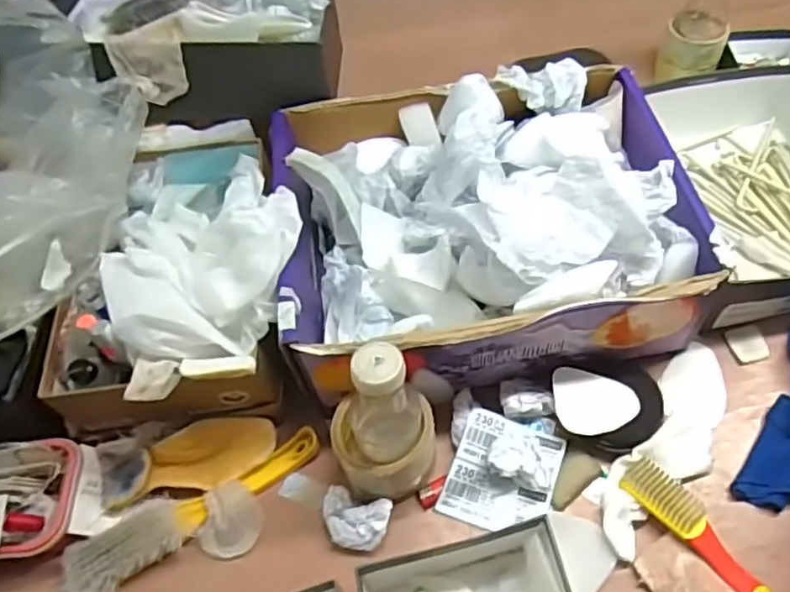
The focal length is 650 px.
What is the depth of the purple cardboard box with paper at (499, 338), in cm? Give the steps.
Opposite edges: (279, 292), (713, 224)
Physical size ≈ 45.3 cm
Size in pixels = √((713 - 279)² + (292 - 224)²) = 439 px
Depth = focal length · physical size / size in pixels = 650 · 45.3 / 439 = 67.1 cm
